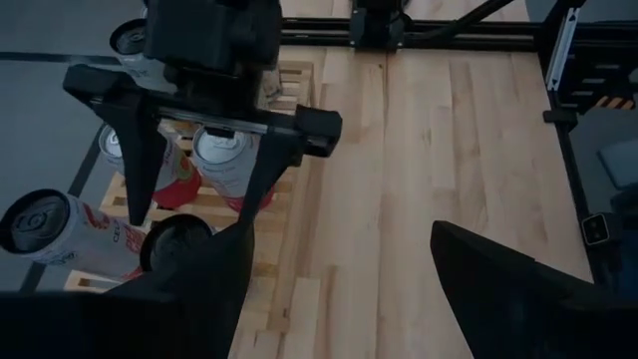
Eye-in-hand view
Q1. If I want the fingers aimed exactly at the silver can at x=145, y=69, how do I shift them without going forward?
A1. The offset is 202 millimetres to the left and 53 millimetres up.

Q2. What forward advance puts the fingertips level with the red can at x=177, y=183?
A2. 261 millimetres or so.

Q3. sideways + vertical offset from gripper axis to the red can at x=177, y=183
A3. To line the gripper up with the red can at x=177, y=183 in its own frame, it should move 181 millimetres to the left and 76 millimetres down.

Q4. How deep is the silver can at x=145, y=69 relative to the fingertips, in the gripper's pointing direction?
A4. Close to 270 millimetres.

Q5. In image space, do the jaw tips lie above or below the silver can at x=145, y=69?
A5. The jaw tips appear below the silver can at x=145, y=69 in the photo.

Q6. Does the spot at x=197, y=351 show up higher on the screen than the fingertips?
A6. No.

